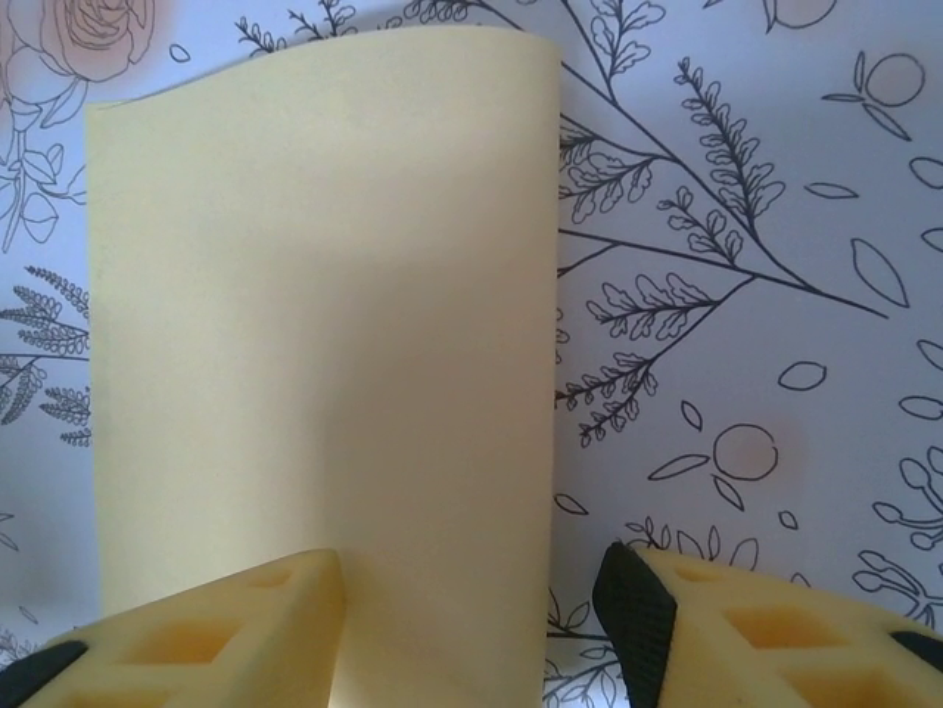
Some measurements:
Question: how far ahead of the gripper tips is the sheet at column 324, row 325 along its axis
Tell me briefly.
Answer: Roughly 2 centimeters.

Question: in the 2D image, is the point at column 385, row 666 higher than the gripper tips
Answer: No.

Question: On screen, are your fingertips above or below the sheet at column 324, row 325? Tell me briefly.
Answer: In the image, the fingertips are below the sheet at column 324, row 325.

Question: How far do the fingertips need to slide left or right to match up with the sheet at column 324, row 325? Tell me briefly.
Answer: About 3 centimeters to the left.

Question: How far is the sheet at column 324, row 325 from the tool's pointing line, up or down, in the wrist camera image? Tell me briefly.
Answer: Go 3 centimeters up.

